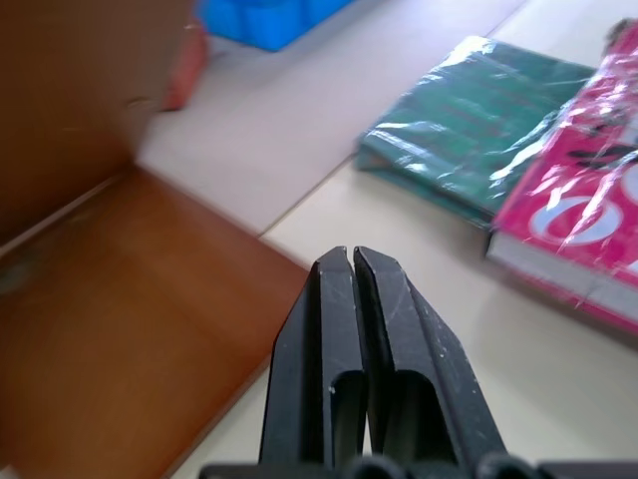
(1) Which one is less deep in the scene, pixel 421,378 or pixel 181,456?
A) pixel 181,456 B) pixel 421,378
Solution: B
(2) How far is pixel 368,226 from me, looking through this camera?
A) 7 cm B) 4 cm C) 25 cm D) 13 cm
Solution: C
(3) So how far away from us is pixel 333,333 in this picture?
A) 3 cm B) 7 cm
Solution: B
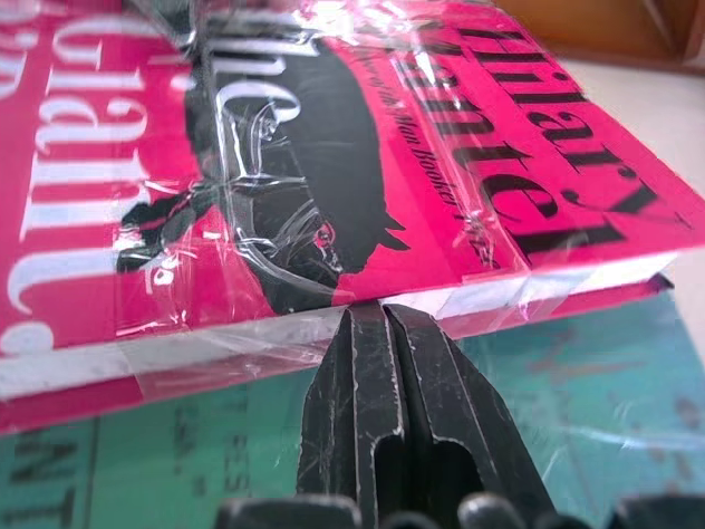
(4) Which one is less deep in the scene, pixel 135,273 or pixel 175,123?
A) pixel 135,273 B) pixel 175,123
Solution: A
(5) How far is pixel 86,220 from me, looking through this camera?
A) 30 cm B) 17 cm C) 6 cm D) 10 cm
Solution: D
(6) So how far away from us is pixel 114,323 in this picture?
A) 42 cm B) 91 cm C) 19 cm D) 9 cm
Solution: D
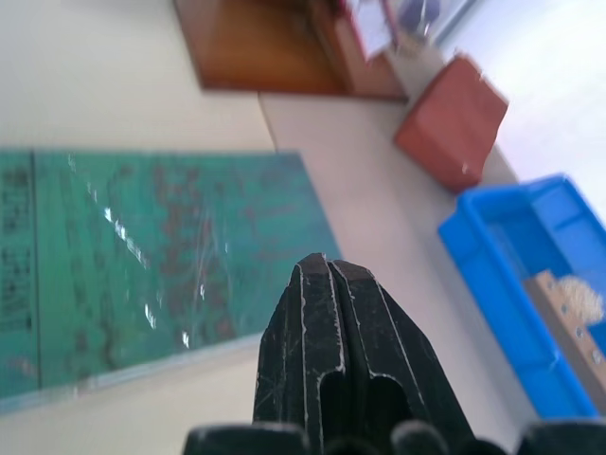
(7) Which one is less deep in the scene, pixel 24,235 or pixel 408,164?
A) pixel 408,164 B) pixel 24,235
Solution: B
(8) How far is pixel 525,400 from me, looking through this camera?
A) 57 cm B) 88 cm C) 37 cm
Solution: C
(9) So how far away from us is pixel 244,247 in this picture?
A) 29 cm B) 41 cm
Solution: A
